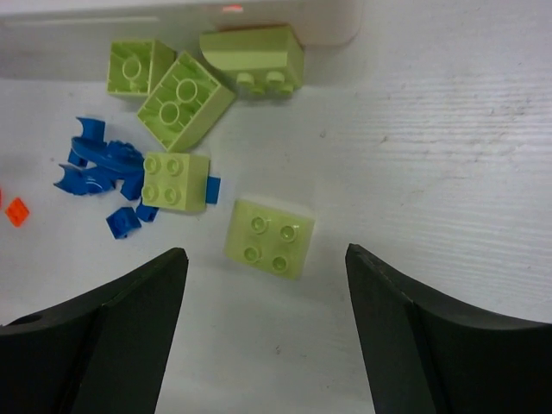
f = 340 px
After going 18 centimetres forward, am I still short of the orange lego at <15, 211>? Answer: No
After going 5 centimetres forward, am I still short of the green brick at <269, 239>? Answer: No
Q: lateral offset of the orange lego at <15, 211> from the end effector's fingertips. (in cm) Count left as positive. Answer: 19.4
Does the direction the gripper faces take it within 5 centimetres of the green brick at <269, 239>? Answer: Yes
